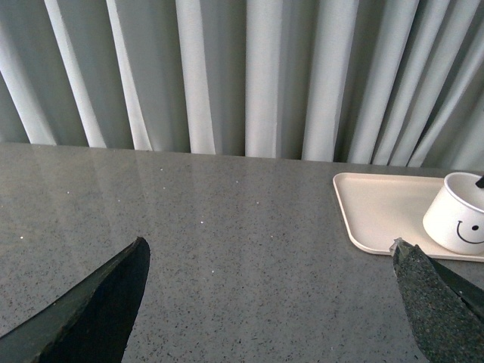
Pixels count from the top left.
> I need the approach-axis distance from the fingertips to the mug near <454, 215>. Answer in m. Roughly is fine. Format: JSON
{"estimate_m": 0.26}
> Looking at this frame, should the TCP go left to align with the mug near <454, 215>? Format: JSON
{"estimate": false}
